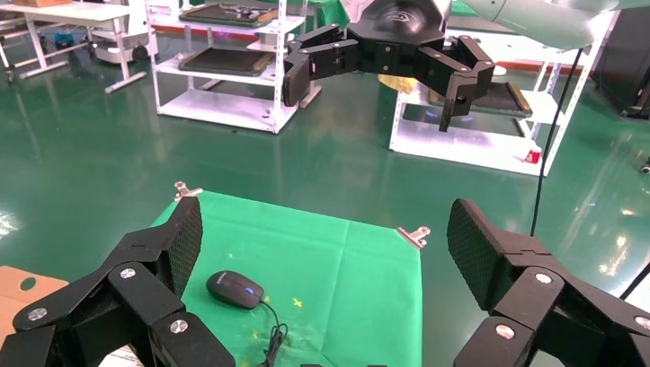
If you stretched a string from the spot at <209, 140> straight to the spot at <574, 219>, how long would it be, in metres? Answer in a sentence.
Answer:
I get 2.24 m.
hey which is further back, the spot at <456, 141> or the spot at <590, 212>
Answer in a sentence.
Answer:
The spot at <456, 141>, it's more distant.
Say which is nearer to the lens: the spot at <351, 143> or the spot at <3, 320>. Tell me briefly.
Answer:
Going with the spot at <3, 320>.
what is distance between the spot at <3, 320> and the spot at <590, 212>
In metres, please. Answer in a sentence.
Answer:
That's roughly 2.54 m.
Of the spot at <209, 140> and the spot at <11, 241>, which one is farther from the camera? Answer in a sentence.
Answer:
It would be the spot at <209, 140>.
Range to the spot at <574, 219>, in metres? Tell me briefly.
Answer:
Approximately 2.14 m.
